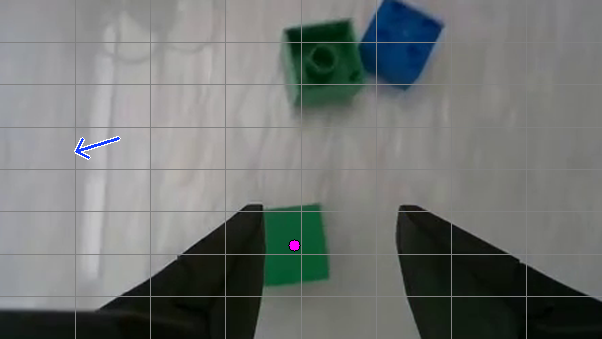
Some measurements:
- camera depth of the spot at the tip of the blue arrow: 0.20 m
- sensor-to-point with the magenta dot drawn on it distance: 0.18 m
